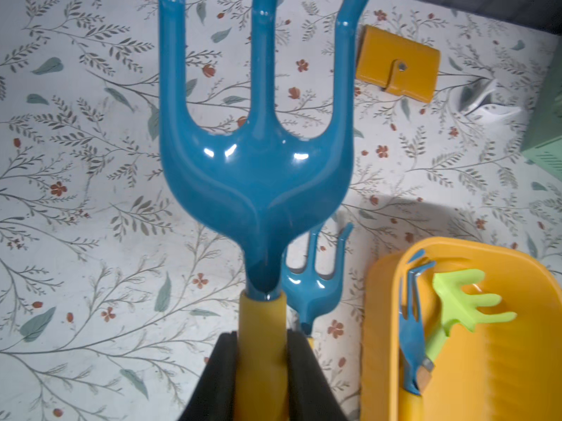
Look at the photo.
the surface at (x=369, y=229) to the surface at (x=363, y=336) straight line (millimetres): 106
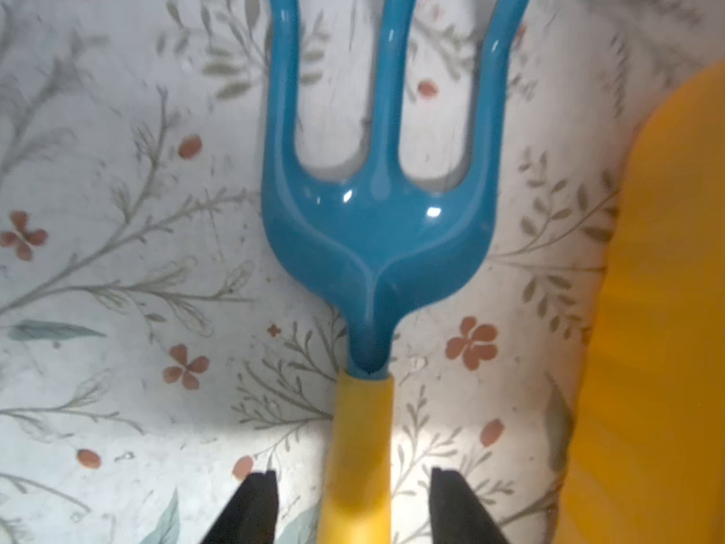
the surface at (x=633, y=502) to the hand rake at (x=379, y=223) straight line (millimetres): 90
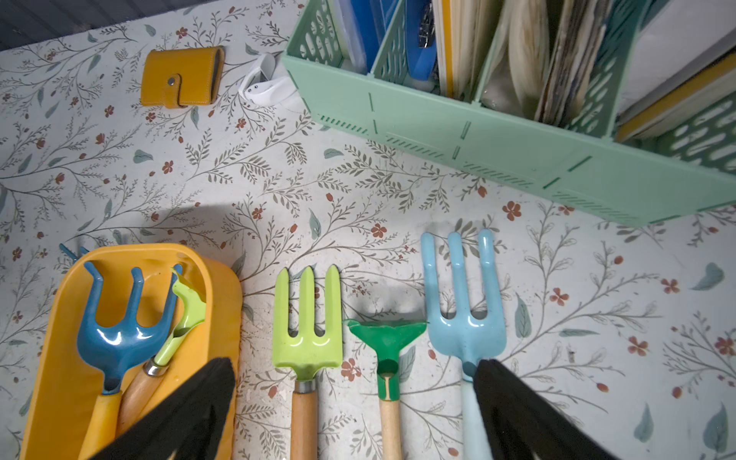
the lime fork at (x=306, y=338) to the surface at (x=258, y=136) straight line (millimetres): 228
